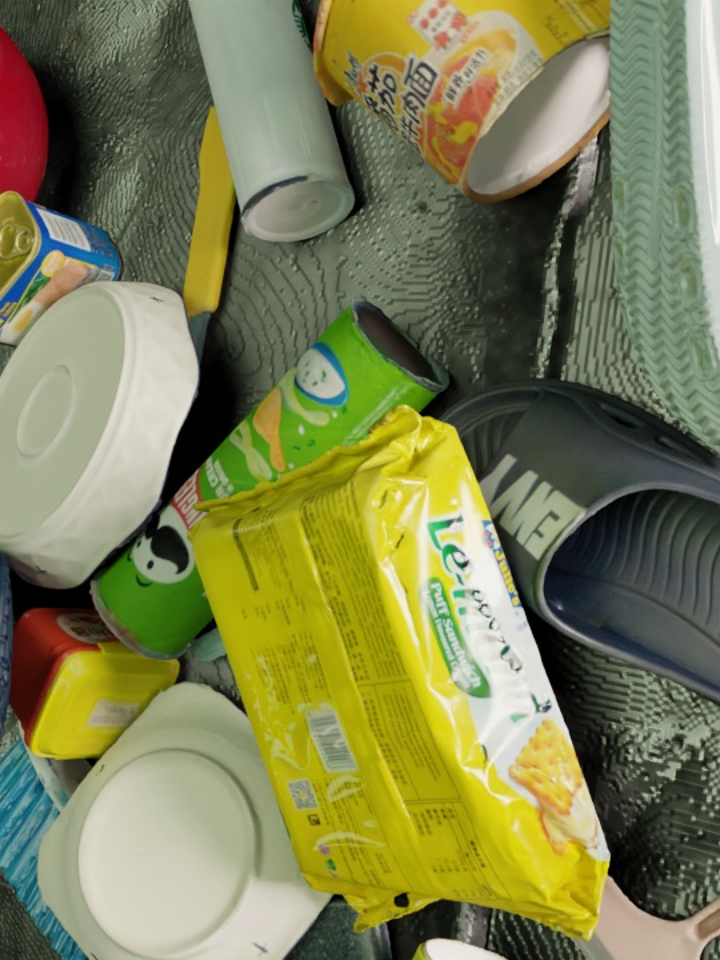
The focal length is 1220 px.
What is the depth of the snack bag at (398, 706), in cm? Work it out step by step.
Edge pixels: (394, 410), (576, 939)
Physical span parallel to the image plane: about 26.8 cm
Apparent span = sqrt((576 - 394)^2 + (939 - 410)^2) = 559 px
Depth = focal length * physical span / apparent span = 1220 * 26.8 / 559 = 58.5 cm
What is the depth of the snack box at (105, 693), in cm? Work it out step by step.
Edge pixels: (10, 673), (179, 673)
Physical span parallel to the image plane: about 10.4 cm
Apparent span = 179 - 10 = 169 px
Depth = focal length * physical span / apparent span = 1220 * 10.4 / 169 = 75.1 cm
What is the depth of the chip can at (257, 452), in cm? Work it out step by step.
Edge pixels: (407, 336), (112, 634)
Physical span parallel to the image plane: about 23.8 cm
Apparent span = sqrt((407 - 112)^2 + (634 - 336)^2) = 419 px
Depth = focal length * physical span / apparent span = 1220 * 23.8 / 419 = 69.3 cm
